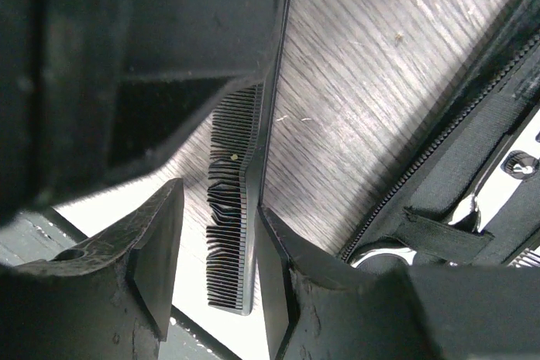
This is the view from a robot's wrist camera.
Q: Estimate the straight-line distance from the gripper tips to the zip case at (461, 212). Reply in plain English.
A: The separation between the fingertips and the zip case at (461, 212) measures 97 millimetres.
